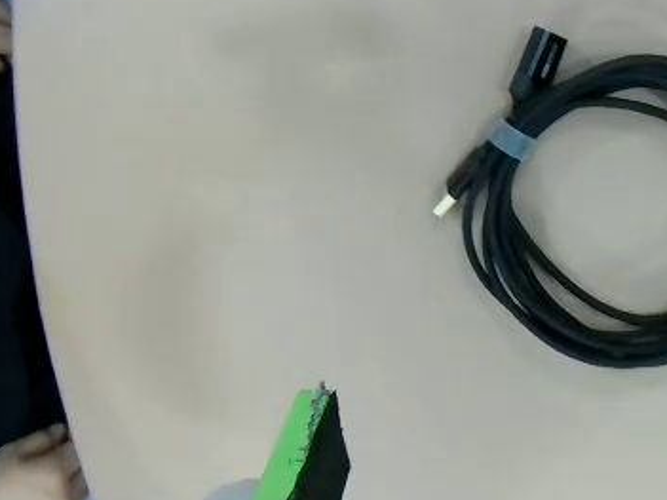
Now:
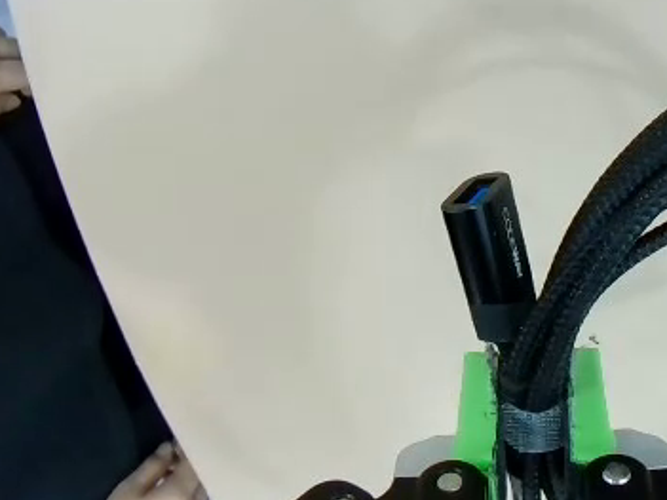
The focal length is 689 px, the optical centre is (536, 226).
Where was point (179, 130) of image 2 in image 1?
[117, 96]
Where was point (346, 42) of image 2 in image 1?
[267, 38]
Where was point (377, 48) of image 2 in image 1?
[291, 46]
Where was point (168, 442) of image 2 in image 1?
[60, 422]
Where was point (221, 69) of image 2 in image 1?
[162, 47]
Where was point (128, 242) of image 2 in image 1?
[53, 193]
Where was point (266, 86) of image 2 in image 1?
[195, 67]
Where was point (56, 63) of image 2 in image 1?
[33, 20]
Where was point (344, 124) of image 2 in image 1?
[251, 111]
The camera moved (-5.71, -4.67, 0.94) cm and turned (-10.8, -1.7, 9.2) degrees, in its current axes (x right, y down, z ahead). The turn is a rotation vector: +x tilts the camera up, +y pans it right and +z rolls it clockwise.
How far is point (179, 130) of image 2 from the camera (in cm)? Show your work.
In image 1: (117, 96)
Lens distortion: too large to triangulate
Depth ≈ 30.6 cm
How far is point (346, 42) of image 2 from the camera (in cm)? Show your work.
In image 1: (267, 38)
Lens distortion: too large to triangulate
Depth ≈ 28.4 cm
